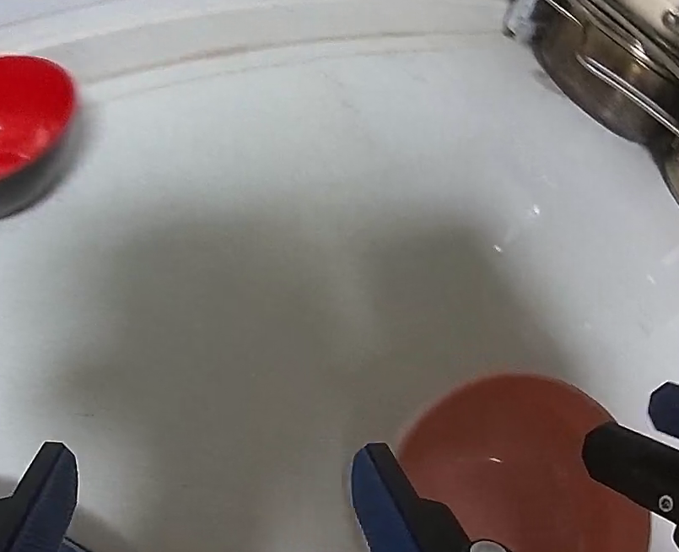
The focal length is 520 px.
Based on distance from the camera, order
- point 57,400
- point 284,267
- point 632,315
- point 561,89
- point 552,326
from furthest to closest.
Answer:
point 561,89, point 632,315, point 552,326, point 284,267, point 57,400

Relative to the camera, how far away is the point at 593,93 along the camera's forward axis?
50.2 centimetres

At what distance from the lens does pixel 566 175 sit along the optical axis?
43.3 cm

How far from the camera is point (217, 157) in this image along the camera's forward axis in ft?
1.07

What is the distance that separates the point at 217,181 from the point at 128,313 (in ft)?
0.35

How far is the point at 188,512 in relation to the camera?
0.669 ft

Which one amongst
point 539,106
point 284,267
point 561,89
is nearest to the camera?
point 284,267

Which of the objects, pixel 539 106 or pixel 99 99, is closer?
pixel 99 99

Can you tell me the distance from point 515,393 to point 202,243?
0.602 ft

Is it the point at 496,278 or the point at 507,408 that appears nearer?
the point at 507,408

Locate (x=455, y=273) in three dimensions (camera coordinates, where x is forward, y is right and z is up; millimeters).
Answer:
(325, 75, 2)

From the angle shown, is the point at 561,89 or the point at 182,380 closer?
the point at 182,380

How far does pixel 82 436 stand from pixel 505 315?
0.834 ft

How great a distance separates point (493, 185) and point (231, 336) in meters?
0.24

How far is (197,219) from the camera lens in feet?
0.96

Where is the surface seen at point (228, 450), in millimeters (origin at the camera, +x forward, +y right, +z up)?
(225, -49, -80)

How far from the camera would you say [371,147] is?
0.37 meters

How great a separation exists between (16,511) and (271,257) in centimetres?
22.8

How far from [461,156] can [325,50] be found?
155 millimetres

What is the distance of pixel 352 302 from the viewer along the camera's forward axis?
0.954 feet

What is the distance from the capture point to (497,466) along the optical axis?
229mm

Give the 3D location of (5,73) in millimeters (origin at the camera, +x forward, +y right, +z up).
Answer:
(251, -194, 131)

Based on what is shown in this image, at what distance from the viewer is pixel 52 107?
25.7cm
